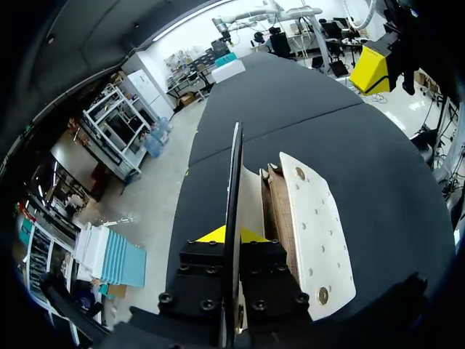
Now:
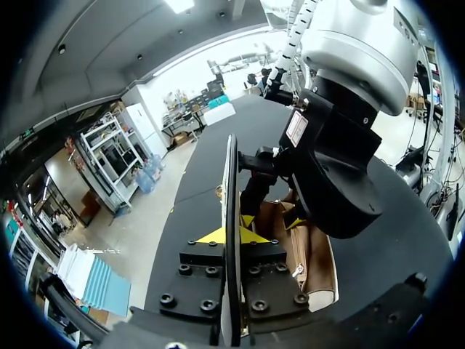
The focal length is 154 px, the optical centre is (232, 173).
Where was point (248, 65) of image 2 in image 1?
[256, 23]
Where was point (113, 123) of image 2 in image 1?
[116, 94]
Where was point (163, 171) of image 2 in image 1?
[171, 133]
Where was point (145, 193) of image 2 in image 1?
[154, 157]
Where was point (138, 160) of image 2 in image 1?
[145, 125]
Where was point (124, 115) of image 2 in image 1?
[126, 83]
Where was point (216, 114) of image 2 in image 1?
[224, 72]
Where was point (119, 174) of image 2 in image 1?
[126, 142]
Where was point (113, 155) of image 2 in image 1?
[119, 125]
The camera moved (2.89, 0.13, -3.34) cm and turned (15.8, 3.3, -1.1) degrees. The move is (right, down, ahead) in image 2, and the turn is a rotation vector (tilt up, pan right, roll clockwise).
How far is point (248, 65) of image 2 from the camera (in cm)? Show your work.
In image 1: (256, 23)
Lens distortion: too large to triangulate
Estimated depth ~ 210.5 cm
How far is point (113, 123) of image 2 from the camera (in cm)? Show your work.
In image 1: (116, 94)
Lens distortion: too large to triangulate
Estimated depth ~ 318.4 cm
